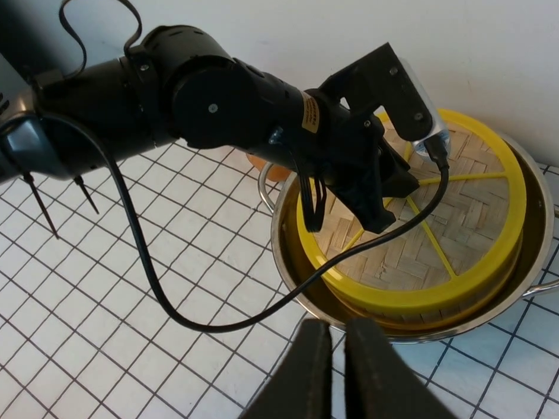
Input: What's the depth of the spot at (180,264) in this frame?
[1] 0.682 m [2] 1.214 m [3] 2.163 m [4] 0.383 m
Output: [1]
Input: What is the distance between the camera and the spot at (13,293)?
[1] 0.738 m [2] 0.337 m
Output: [1]
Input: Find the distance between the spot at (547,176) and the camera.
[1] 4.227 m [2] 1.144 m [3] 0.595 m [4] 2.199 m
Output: [3]
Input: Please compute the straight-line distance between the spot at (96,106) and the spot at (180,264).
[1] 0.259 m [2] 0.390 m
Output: [2]
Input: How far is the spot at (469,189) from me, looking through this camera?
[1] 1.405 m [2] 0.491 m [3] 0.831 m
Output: [2]
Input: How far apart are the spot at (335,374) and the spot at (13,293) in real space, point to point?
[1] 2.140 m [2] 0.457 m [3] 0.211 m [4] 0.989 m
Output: [2]
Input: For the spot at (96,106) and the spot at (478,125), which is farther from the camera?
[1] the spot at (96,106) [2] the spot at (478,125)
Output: [2]
